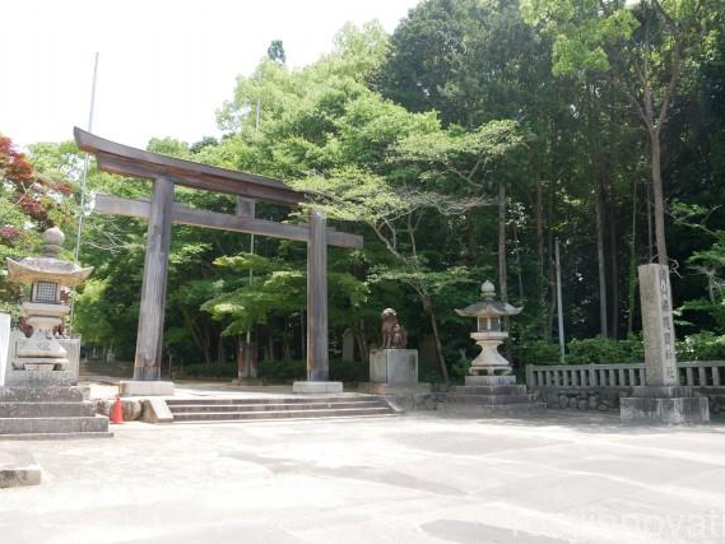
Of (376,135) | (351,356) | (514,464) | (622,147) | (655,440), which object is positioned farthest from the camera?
(351,356)

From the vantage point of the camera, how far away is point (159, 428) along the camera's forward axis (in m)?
9.94

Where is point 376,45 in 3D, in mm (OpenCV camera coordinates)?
(759, -12251, 30748)

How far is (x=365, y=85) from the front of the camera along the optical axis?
2263 cm

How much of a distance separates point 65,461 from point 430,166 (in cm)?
1259

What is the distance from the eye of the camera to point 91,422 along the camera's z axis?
29.2 ft

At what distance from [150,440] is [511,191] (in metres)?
14.6

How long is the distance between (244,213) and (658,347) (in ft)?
33.4

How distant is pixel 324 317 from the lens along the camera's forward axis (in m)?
15.1

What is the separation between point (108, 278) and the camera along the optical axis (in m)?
24.2

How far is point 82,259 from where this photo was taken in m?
24.2

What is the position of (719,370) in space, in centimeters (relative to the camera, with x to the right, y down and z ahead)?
(833, 229, 1326)

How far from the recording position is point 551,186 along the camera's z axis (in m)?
20.5

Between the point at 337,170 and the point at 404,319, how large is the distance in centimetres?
531

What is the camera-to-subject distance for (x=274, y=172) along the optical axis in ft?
62.3

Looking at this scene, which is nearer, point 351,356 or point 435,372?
point 435,372

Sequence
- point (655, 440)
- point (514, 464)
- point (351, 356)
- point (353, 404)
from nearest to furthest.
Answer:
point (514, 464) → point (655, 440) → point (353, 404) → point (351, 356)

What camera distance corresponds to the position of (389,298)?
56.9 feet

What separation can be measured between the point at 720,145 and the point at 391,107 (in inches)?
410

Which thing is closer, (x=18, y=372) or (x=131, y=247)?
(x=18, y=372)

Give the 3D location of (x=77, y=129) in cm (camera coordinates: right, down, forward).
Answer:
(-602, -301, 1203)

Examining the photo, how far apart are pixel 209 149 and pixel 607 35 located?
1642cm

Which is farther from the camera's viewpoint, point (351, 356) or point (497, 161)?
point (351, 356)
